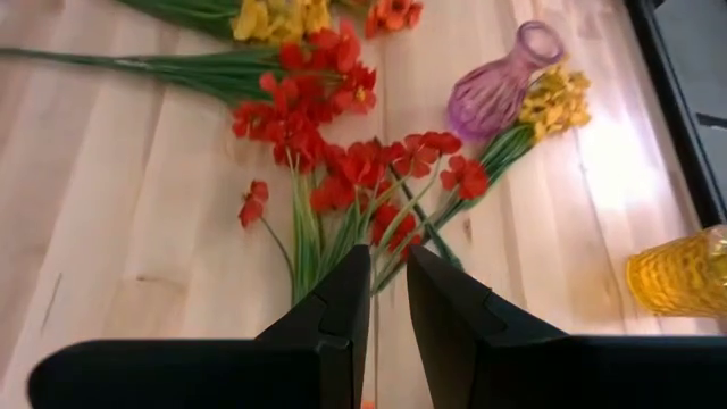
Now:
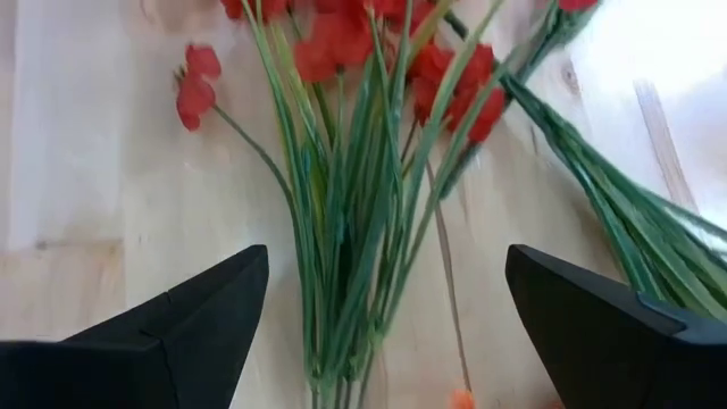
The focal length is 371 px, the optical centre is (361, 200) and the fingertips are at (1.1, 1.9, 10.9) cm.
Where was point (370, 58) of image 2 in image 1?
[352, 205]
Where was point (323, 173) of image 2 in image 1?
[314, 265]
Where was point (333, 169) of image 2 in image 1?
[320, 264]
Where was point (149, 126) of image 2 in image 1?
[216, 220]
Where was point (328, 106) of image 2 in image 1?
[323, 226]
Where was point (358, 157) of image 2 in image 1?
[336, 258]
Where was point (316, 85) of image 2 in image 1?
[318, 214]
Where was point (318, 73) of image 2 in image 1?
[321, 208]
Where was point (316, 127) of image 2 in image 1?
[314, 238]
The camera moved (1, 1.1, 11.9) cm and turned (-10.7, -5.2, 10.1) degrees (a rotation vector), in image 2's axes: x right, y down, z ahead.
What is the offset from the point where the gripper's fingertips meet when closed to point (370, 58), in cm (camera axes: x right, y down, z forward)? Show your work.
Same point in image 1: (352, 205)
Lens distortion: small
With the camera's turn undone = (352, 205) rotated by (10.7, 5.2, -10.1) degrees = (381, 134)
Shift in y = 134 - 58 = 76 px
Pixels from centre = 134 - 200 = -66 px
Depth = (focal length × move down - pixels from centre × move ahead) / shift = (371 × 1.1 - (-66) × 11.9) / 76 = (408.1 - (-785.4)) / 76 = 1193.5 / 76 = 15.7 cm
Right of the camera = (x - centre x) × depth / focal length = (370 - 361) × 15.7 / 371 = 0.4 cm
Down from the camera = (y - centre y) × depth / focal length = (58 - 200) × 15.7 / 371 = -6.0 cm
From the fingertips = (right, down, depth) - fingertips = (0.4, -6.0, 15.7) - (1.1, 1.9, 10.9) = (-0.7, -7.9, 4.8) cm
Between the fingers? no
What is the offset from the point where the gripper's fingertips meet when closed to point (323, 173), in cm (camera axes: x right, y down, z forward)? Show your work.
Same point in image 1: (314, 265)
Lens distortion: small
With the camera's turn undone = (314, 265) rotated by (10.7, 5.2, -10.1) degrees = (354, 199)
Shift in x = 354 - 323 = 31 px
Pixels from centre = 354 - 361 = -7 px
Depth = (focal length × move right - pixels from centre × move ahead) / shift = (371 × 1 - (-7) × 11.9) / 31 = (371 - (-83.3)) / 31 = 454.3 / 31 = 14.7 cm
Right of the camera = (x - centre x) × depth / focal length = (323 - 361) × 14.7 / 371 = -1.5 cm
Down from the camera = (y - centre y) × depth / focal length = (173 - 200) × 14.7 / 371 = -1.1 cm
From the fingertips = (right, down, depth) - fingertips = (-1.5, -1.1, 14.7) - (1.1, 1.9, 10.9) = (-2.6, -3.0, 3.8) cm
Between the fingers? no
